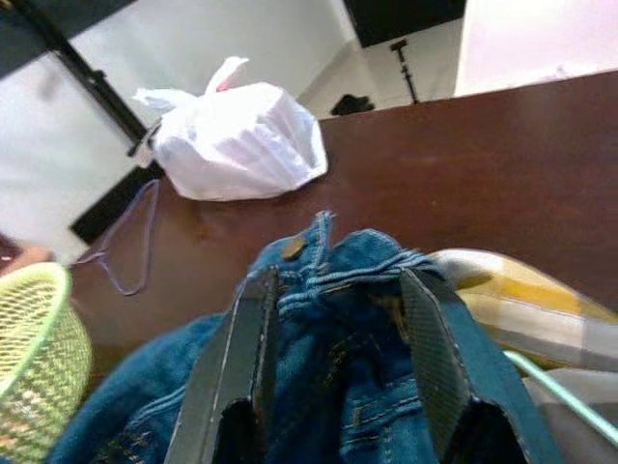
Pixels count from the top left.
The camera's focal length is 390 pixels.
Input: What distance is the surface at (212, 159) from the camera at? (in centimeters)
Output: approx. 45.6 centimeters
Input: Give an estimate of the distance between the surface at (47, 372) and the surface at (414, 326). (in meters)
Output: approx. 0.377 meters
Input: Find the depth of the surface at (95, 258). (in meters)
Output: approx. 0.631 meters
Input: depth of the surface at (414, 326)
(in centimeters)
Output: approx. 9.4 centimeters
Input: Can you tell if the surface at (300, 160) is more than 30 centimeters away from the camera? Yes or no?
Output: yes
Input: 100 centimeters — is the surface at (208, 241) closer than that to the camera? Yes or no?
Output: yes
